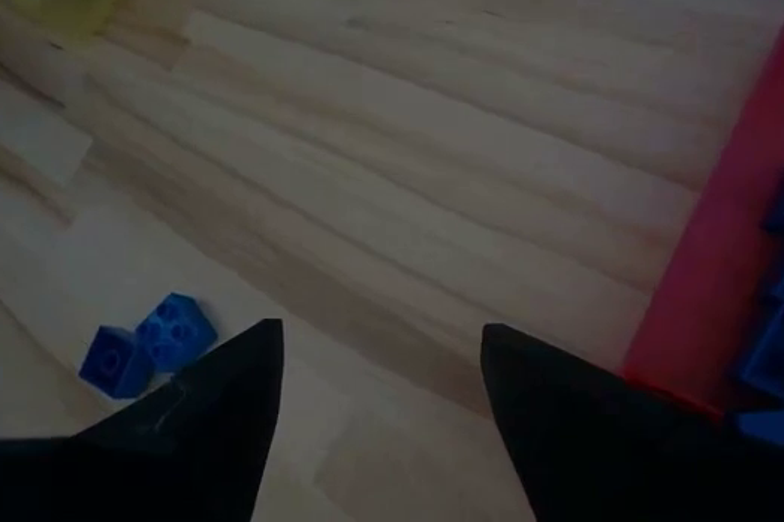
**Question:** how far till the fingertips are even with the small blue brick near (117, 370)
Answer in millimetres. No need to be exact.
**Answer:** 134 millimetres

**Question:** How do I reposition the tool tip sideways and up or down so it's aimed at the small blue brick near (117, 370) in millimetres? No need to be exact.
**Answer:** Left 136 millimetres; down 99 millimetres

